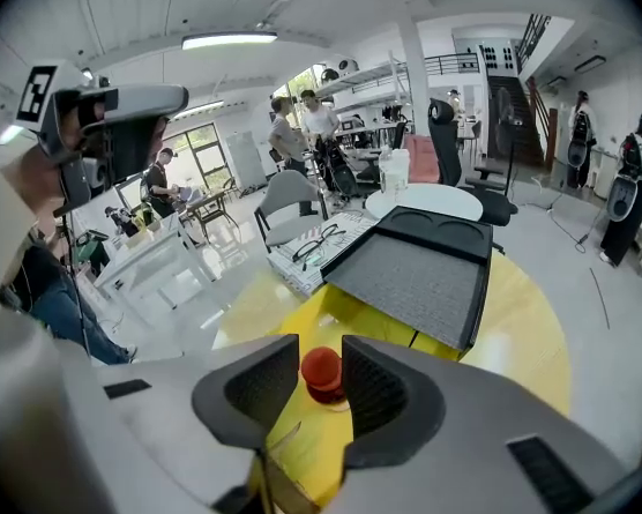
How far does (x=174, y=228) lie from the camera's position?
0.838 metres

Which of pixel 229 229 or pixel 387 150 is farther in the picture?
pixel 229 229

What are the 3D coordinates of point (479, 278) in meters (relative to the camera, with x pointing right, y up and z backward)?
(0.208, -0.030, -0.184)

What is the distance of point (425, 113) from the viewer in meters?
1.854

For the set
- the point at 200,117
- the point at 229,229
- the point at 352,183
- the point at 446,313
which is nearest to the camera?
the point at 446,313

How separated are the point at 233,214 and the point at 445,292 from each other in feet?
15.257

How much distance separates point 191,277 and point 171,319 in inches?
29.18

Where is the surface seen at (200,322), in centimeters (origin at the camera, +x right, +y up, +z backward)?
(-123.9, -68.5, -154.1)

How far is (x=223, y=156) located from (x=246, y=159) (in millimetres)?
1040

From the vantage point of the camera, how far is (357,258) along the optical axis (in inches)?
11.14

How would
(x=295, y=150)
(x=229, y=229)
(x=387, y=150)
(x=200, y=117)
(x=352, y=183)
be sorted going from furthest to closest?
(x=200, y=117), (x=229, y=229), (x=352, y=183), (x=295, y=150), (x=387, y=150)

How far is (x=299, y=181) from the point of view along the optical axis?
4.310ft

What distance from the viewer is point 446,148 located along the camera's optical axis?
0.957 m

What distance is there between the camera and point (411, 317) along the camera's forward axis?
7.22 inches

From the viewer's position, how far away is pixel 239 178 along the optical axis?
5.297 m

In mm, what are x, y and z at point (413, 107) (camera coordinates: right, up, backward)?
(1366, 2166, -1911)

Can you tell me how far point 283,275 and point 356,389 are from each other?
0.968ft

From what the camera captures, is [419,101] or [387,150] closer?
[387,150]

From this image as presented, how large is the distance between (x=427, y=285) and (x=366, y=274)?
0.281 ft

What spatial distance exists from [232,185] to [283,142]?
13.842 ft

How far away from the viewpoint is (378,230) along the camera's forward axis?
1.039 ft

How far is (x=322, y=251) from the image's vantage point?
36.0 centimetres
